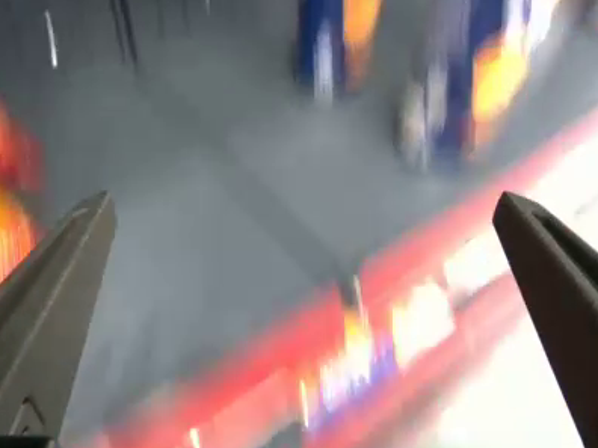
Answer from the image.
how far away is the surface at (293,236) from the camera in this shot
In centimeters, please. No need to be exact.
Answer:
34 cm
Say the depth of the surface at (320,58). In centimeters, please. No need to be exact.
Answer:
40 cm
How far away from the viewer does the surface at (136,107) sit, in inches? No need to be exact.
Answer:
16 in
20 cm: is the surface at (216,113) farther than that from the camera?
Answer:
yes
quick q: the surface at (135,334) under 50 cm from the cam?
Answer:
yes
